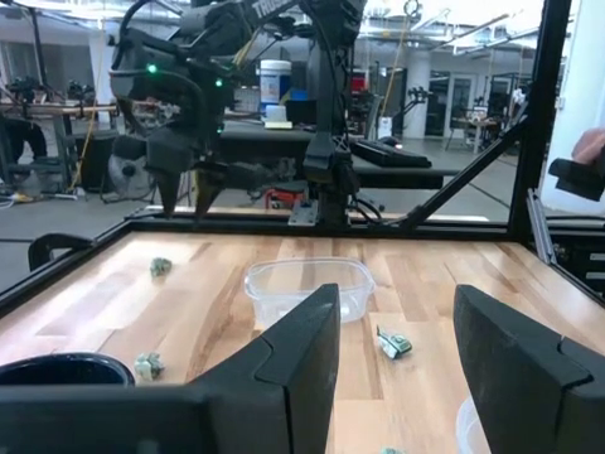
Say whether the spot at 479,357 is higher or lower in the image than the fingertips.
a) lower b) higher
a
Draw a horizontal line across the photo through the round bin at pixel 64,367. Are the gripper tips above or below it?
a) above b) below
a
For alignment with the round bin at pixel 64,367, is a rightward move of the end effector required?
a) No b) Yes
a
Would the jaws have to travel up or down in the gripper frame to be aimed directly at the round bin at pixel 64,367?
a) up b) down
b
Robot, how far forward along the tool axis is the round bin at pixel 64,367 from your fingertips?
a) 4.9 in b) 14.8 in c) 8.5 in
a
